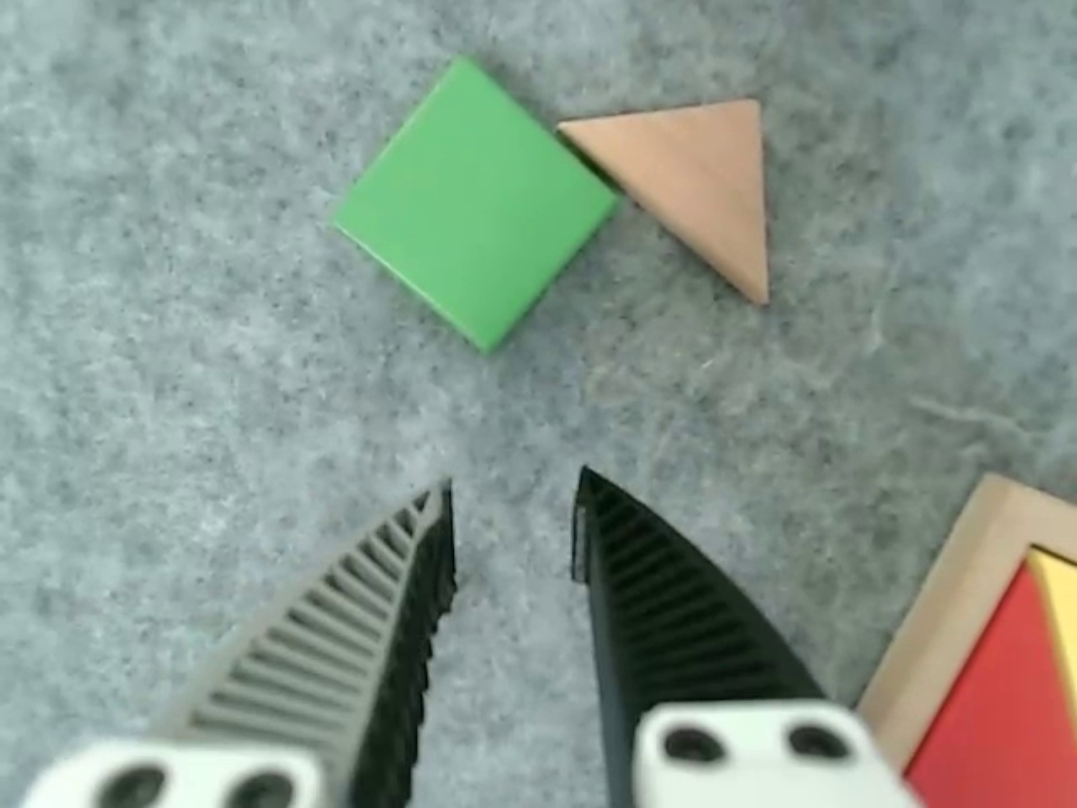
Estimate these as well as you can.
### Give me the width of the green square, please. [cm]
3.4cm

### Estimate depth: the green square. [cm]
12.6cm

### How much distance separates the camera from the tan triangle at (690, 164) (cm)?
13.0cm

